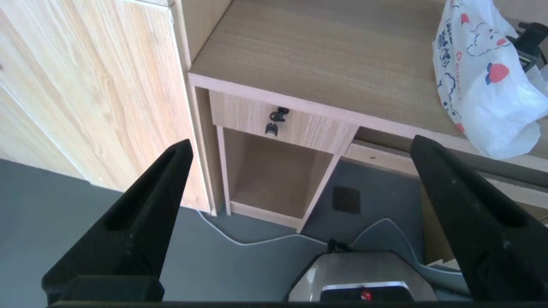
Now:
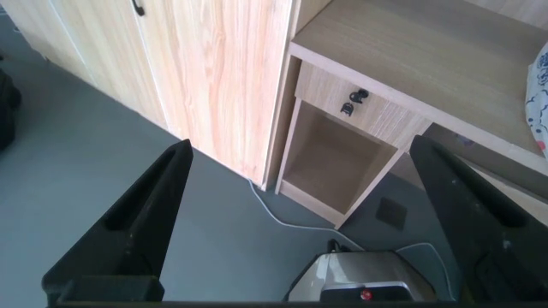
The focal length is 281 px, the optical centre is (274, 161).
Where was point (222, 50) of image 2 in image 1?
[114, 92]
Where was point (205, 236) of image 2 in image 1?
[164, 286]
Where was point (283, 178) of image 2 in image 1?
[231, 200]
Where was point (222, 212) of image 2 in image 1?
[176, 253]
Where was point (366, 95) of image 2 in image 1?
[286, 112]
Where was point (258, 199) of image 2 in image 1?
[211, 226]
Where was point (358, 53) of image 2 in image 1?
[266, 68]
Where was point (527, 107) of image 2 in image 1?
[438, 91]
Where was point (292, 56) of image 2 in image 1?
[196, 87]
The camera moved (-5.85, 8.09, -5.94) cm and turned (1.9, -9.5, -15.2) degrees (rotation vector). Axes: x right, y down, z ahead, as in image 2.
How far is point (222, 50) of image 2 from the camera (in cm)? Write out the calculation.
Same point in image 1: (114, 92)
Lens distortion: small
Without the rotation = (114, 92) rotated by (-1.9, 9.5, 15.2) degrees = (191, 76)
Shift in x = 191 - 222 = -31 px
Pixels from centre = 191 - 274 = -83 px
Depth = (focal length × move right - pixels from centre × move ahead) / shift = (281 × (-5.85) - (-83) × (-5.94)) / (-31) = (-1643.85 - 493.02) / (-31) = -2136.87 / (-31) = 68.9 cm
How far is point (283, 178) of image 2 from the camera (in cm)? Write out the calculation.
Same point in image 1: (231, 200)
Lens distortion: small
Without the rotation = (231, 200) rotated by (-1.9, 9.5, 15.2) degrees = (267, 202)
Shift in y = 202 - 178 = 24 px
Pixels from centre = 202 - 161 = 41 px
Depth = (focal length × move down - pixels from centre × move ahead) / shift = (281 × 8.09 - 41 × (-5.94)) / 24 = (2273.29 - (-243.54)) / 24 = 2516.83 / 24 = 104.9 cm
